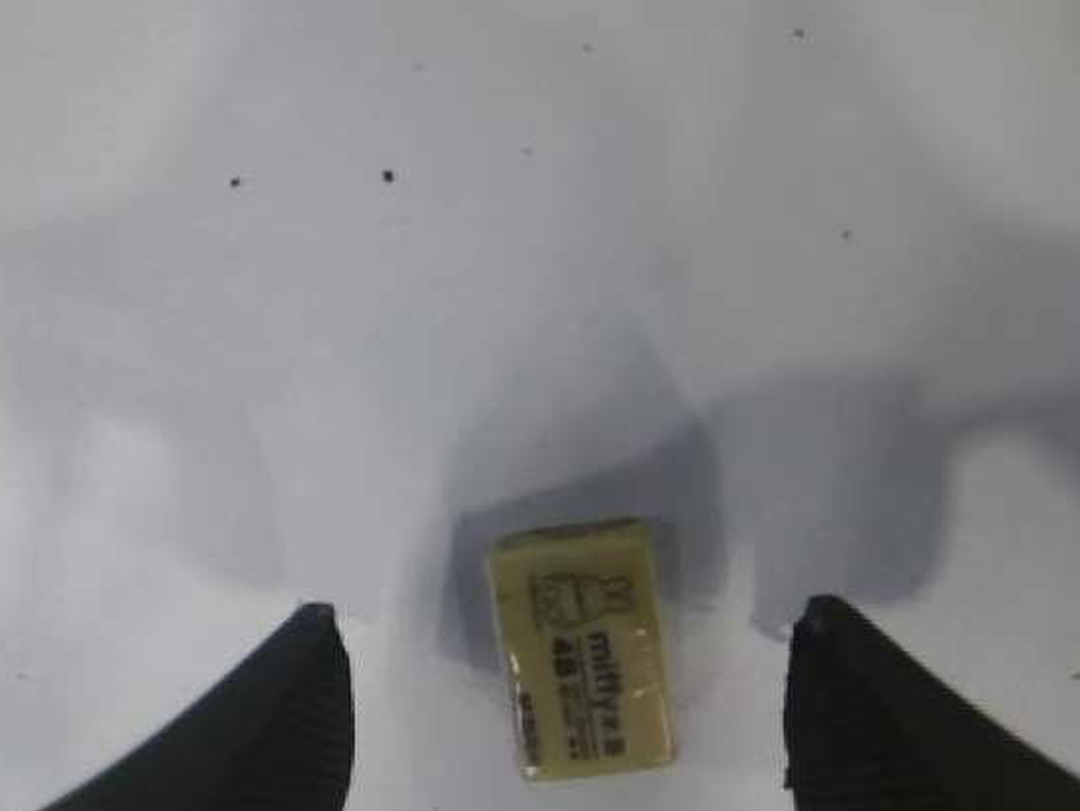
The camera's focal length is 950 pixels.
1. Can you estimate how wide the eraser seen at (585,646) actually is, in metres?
0.021
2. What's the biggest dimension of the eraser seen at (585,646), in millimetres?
33
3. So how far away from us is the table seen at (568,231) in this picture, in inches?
5.0
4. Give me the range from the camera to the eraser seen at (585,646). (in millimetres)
124
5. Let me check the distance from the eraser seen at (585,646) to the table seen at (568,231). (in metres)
0.054
